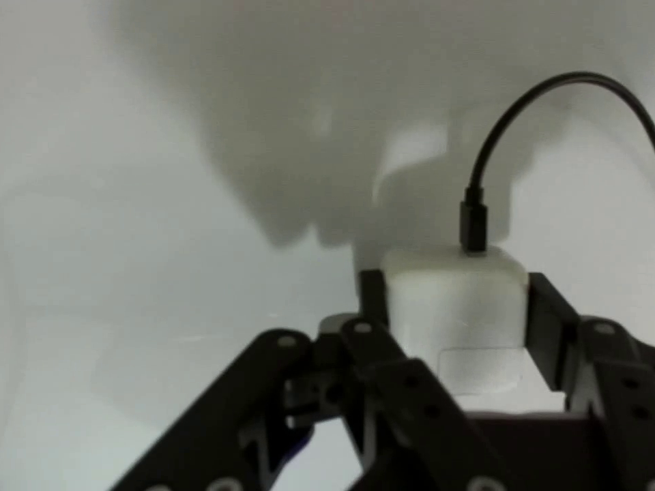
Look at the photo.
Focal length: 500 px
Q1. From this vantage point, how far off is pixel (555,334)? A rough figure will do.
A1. 13 centimeters.

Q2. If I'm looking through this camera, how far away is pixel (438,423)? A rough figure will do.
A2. 8 centimeters.

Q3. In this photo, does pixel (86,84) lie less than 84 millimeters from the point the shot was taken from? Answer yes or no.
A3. No.

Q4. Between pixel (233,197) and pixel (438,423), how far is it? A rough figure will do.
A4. 10 centimeters.

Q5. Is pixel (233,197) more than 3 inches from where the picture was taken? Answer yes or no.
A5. Yes.

